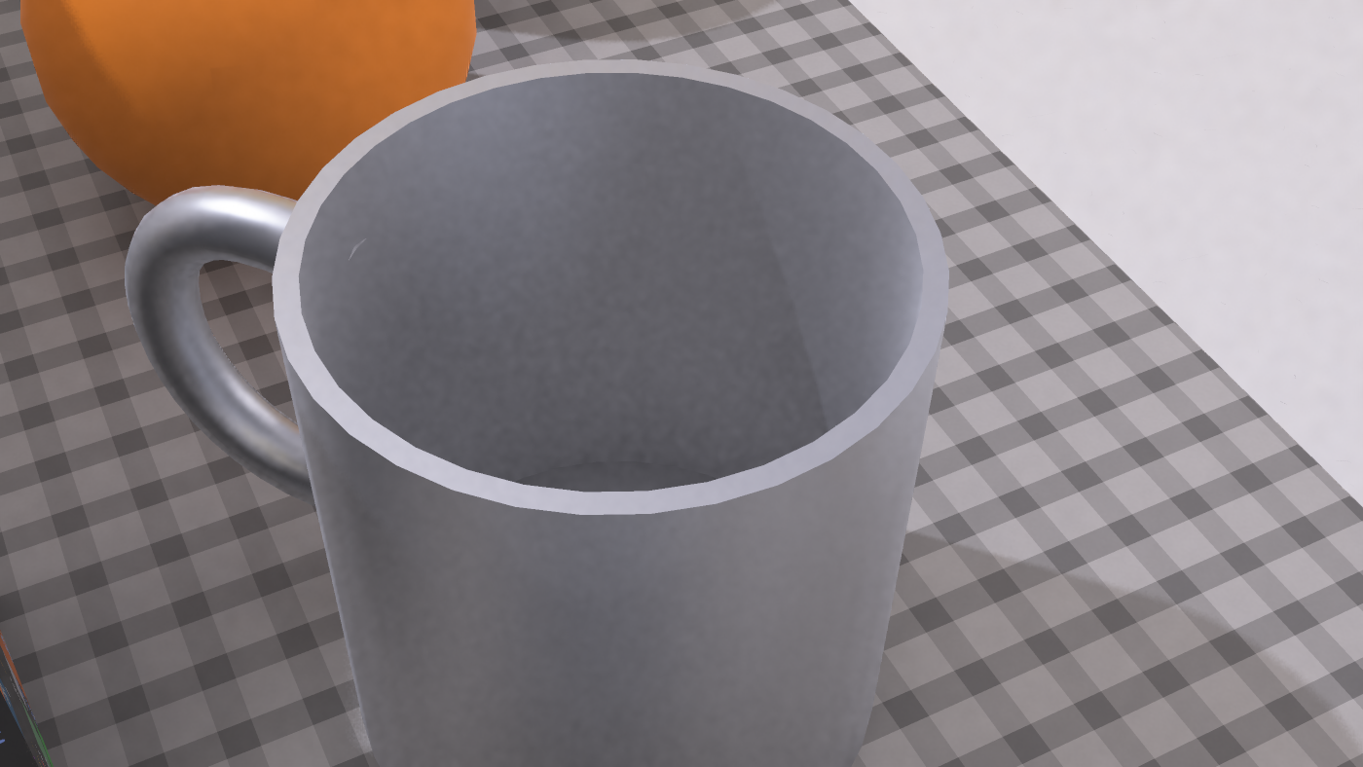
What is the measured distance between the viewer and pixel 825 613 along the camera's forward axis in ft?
0.630

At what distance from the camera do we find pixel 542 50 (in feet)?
1.180

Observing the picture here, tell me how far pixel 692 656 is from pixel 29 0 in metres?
0.174

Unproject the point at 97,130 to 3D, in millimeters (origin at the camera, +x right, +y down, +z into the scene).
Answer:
(-99, -43, 280)

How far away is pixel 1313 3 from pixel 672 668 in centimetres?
154.6

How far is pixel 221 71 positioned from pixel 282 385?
56 mm

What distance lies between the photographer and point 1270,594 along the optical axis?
26.1 cm

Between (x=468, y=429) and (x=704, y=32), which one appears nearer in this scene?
(x=468, y=429)

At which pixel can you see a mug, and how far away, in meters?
(586, 361), 0.254 meters

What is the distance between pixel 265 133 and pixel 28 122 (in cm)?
9.2

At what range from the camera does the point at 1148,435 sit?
0.932ft

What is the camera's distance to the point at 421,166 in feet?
0.701

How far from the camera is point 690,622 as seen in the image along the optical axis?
0.179 m

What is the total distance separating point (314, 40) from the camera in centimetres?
26.9

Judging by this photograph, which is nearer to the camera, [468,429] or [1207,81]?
[468,429]

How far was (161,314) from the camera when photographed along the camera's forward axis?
0.229 metres

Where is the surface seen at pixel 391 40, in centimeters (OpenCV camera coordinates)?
(-4.9, -5.8, 27.7)

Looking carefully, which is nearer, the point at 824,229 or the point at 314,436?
the point at 314,436
